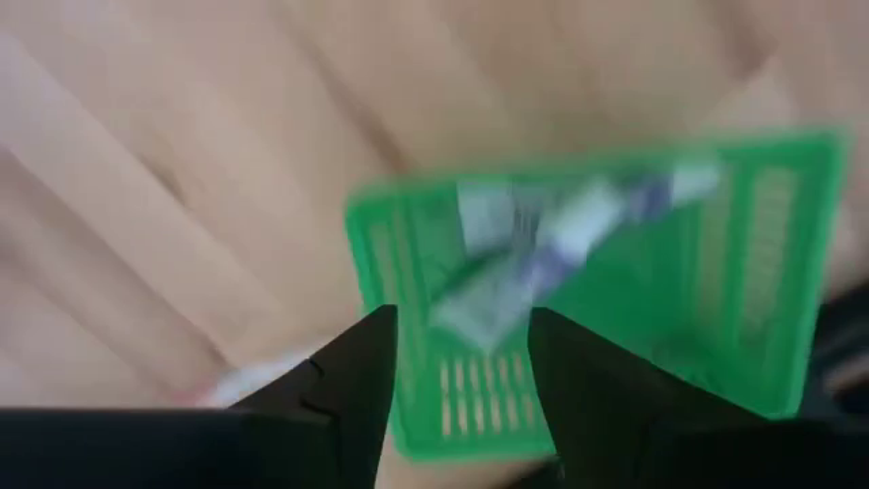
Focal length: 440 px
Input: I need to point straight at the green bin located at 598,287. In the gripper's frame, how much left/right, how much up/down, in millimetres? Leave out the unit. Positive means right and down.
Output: [65, 32]
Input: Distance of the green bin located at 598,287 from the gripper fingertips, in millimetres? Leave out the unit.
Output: 112
